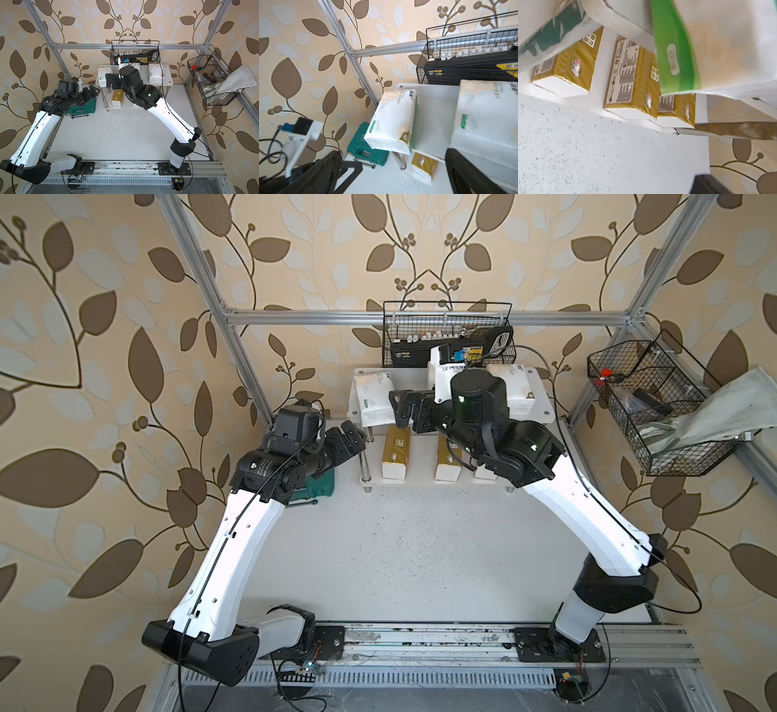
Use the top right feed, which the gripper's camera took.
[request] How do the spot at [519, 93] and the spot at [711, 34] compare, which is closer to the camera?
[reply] spot at [711, 34]
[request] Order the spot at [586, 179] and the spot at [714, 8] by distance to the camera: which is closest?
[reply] spot at [714, 8]
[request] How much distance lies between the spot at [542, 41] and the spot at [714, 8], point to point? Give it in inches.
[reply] 5.6
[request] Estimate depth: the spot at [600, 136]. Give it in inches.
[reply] 20.6
